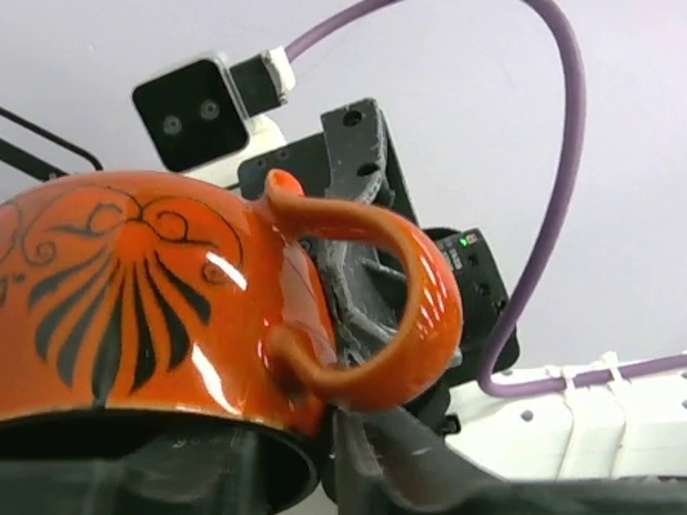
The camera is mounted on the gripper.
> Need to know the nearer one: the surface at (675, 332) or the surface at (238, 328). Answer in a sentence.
Depth-wise, of the surface at (675, 332) and the surface at (238, 328), the nearer is the surface at (238, 328).
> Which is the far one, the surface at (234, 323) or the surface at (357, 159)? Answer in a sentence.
From the camera's viewpoint, the farther of the surface at (234, 323) and the surface at (357, 159) is the surface at (357, 159).
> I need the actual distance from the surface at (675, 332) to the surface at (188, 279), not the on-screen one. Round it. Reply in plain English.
Straight-line distance, the surface at (675, 332) to the surface at (188, 279): 75 cm.
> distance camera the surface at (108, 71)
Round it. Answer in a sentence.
Relative to the camera, the surface at (108, 71) sits at a depth of 55 cm.
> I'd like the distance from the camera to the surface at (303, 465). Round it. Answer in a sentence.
From the viewpoint of this photo, the surface at (303, 465) is 11 cm away.
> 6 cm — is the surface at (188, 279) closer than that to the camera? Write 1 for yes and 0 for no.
0
